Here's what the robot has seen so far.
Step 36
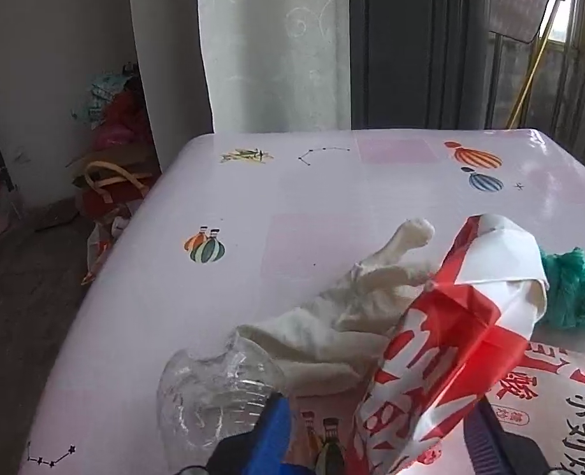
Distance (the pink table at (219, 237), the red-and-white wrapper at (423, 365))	30 centimetres
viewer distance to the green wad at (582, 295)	19 centimetres
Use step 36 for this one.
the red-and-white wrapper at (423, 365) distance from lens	9 centimetres
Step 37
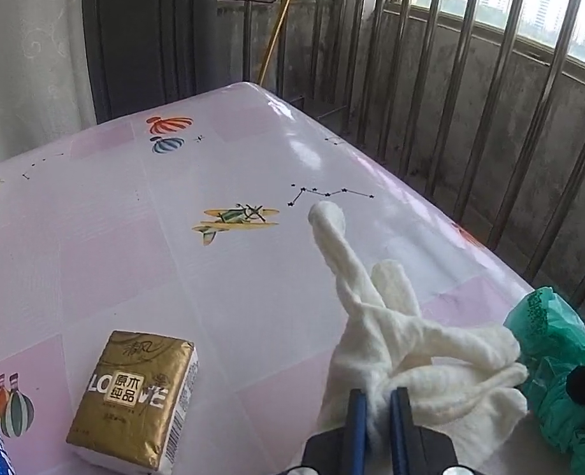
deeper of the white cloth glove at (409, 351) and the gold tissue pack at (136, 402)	the gold tissue pack
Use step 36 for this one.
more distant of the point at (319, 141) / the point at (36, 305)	the point at (36, 305)
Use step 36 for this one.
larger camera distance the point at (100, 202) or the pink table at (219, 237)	the point at (100, 202)
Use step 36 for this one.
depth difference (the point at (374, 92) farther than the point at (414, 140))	41 centimetres
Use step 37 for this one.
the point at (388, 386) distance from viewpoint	12 centimetres
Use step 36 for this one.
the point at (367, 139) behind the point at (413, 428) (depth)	46 centimetres
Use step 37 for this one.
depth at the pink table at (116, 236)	32 centimetres
